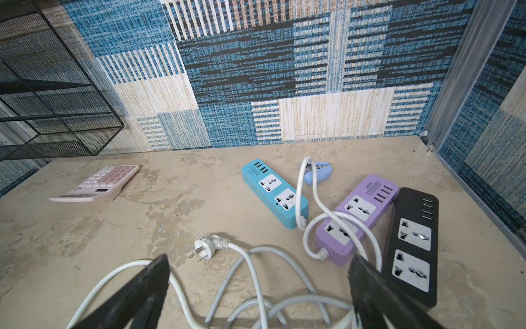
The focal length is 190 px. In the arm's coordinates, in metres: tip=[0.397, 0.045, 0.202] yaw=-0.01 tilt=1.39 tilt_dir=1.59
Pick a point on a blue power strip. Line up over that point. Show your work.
Blue power strip: at (274, 191)
Going straight down, the gripper lands: below the picture
Gap right in the picture ≈ 0.000 m
Gap up in the picture ≈ 0.199 m
Picture right, in the arm's axes = (cos(yaw), sin(yaw)) = (cos(-0.01), sin(-0.01)) = (1.000, -0.010)
Picture up, in the arm's axes = (-sin(yaw), cos(yaw)) = (0.010, 1.000)
Move = gap right × picture right + gap up × picture up = 0.000 × (1.000, -0.010) + 0.199 × (0.010, 1.000) = (0.002, 0.199) m
Target = tip + move = (0.397, 0.045) + (0.002, 0.199) = (0.399, 0.244) m
Distance to move = √(0.002² + 0.199²) = 0.199 m
Already lined up (within 0.02 m)? 0.199 ≥ 0.02, so no
